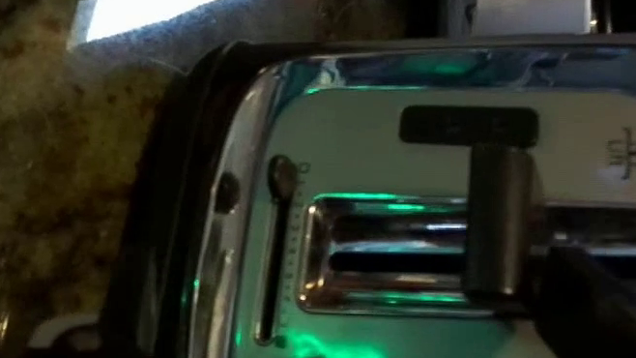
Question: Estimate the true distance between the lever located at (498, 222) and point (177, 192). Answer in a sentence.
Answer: From the lever located at (498, 222) to point (177, 192) it is 9.6 cm.

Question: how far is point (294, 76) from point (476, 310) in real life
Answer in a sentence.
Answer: The distance of point (476, 310) from point (294, 76) is about 9.0 cm.

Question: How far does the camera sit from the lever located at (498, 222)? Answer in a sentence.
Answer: The estimated depth of the lever located at (498, 222) from the camera is 16.7 cm.

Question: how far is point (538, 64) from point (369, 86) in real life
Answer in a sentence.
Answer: The direct distance between point (369, 86) and point (538, 64) works out to 4.6 cm.

